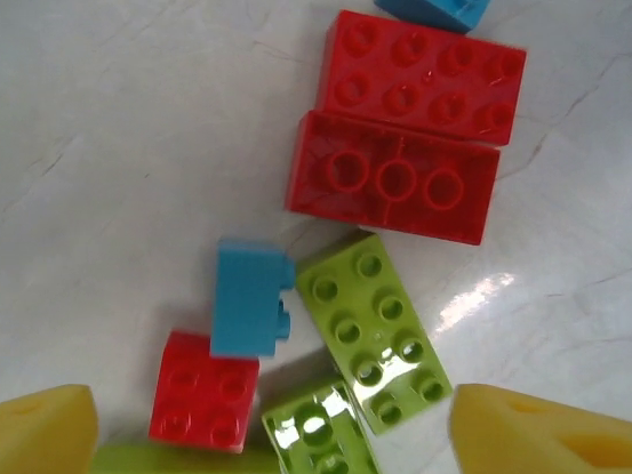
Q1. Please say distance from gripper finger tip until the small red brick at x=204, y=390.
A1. I'd put it at 58 millimetres.

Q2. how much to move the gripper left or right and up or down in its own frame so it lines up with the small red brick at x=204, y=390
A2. It's 22 millimetres to the left and 35 millimetres down.

